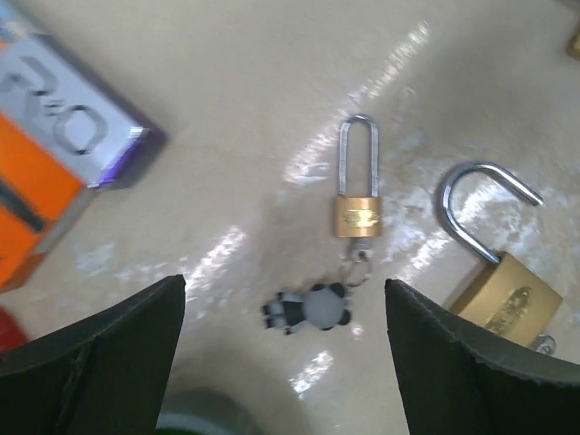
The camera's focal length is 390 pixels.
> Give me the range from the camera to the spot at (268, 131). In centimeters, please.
Looks like 26.1 centimeters.
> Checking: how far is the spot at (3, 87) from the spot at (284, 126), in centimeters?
Close to 16.2 centimeters.
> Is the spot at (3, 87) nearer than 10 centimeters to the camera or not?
No.
